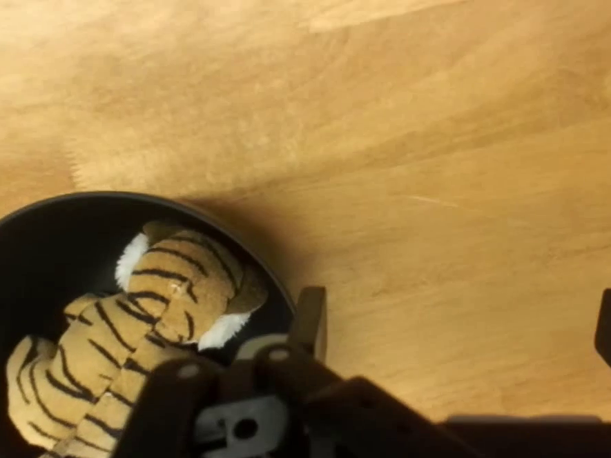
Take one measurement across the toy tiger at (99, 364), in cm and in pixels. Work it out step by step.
Physical size: about 12.4 cm
Edges: (25, 438), (220, 245)
Size in the image = sqrt((220 - 25)^2 + (438 - 245)^2) = 274 px
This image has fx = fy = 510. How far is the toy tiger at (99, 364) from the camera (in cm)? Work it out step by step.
Distance from the camera = focal length * physical size / size in the image = 510 * 12.4 / 274 = 23.1 cm
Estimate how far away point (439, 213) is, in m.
0.296
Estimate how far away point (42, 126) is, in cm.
27.2
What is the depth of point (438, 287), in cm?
30.9
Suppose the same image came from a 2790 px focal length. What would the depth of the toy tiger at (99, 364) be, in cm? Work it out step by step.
Distance from the camera = focal length * physical size / size in the image = 2790 * 12.4 / 274 = 126.3 cm
